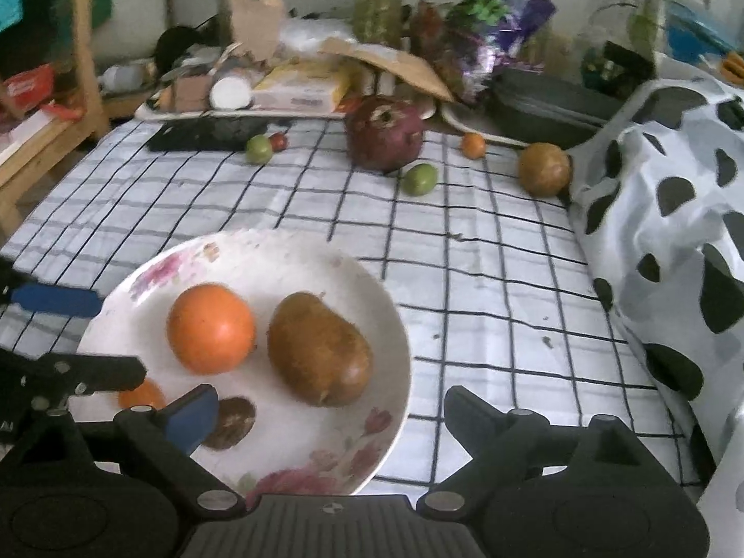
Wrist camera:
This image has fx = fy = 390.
### Check whether the width of the brown oblong fruit at column 319, row 349 is under 5.4 inches.
Yes

### Would you say the white floral plate at column 385, row 302 or the small dark fruit at column 231, row 423 is farther from the camera?
white floral plate

### How far is the brown oblong fruit at column 319, row 349 from me, looking through this camera? Report lengths in inches. Number only.
7.5

